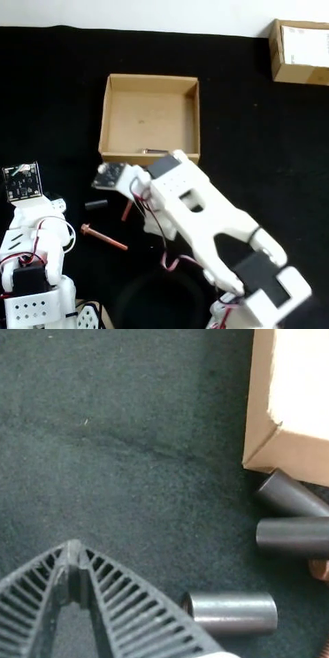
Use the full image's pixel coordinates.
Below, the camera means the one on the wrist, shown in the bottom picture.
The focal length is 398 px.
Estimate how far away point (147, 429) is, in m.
0.228
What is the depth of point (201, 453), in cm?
22.2
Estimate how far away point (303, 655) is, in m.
0.181
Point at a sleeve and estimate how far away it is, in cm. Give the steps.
Pixel: (229, 611)
Opposite edges: (229, 592), (229, 634)
Size in the image = 634 - 592 = 42 px
Real size ~ 1.8 cm
Distance from the camera = focal length * real size / size in the image = 398 * 1.8 / 42 = 17.1 cm
